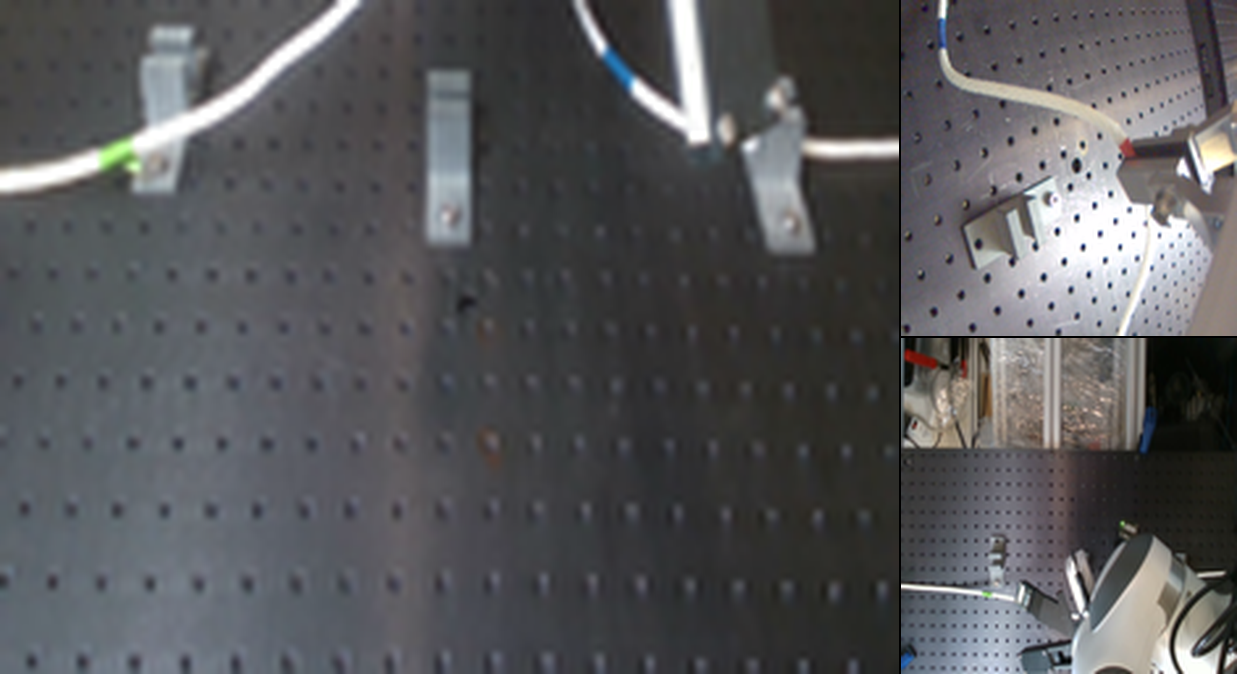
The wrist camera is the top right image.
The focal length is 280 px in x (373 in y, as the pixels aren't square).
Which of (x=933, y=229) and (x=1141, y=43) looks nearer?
(x=933, y=229)

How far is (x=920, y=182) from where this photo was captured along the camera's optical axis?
181mm

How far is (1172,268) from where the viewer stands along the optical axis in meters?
0.373

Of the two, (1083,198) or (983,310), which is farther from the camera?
(1083,198)

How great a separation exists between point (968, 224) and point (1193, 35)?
1.390 ft

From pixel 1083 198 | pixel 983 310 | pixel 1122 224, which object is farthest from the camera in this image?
pixel 1122 224

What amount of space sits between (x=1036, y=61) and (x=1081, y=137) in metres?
0.071

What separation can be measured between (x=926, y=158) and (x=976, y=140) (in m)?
0.041

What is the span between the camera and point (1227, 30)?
499 mm

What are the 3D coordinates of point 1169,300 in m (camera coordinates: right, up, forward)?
(0.145, -0.144, 0.372)

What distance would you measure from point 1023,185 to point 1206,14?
1.484ft

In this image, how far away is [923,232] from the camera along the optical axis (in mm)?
182

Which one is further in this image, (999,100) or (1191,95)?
(1191,95)

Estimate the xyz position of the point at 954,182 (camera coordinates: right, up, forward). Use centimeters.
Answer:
(-8.9, -0.7, 19.7)

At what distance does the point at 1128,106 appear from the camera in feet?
1.018

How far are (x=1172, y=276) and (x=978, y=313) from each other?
0.280 metres

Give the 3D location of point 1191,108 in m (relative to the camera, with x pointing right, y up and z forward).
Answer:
(0.187, 0.072, 0.400)

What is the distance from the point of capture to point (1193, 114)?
0.406 metres

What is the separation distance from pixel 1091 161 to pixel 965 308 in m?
0.158

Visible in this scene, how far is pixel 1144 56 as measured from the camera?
1.080 feet

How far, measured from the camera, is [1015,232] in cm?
19.7

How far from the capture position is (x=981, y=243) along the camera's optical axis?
21.0cm

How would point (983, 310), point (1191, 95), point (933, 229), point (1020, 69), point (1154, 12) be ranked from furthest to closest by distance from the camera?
1. point (1191, 95)
2. point (1154, 12)
3. point (1020, 69)
4. point (983, 310)
5. point (933, 229)
